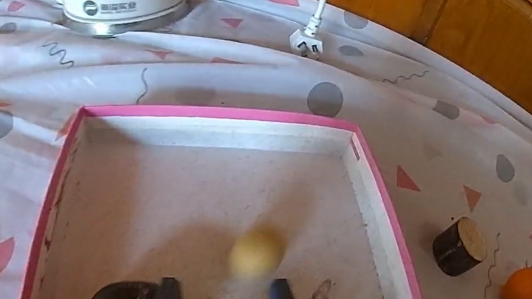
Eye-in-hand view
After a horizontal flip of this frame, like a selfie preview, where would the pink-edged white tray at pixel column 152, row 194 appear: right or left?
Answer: Right.
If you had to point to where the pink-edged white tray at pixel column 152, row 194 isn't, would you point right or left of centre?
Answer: Right.
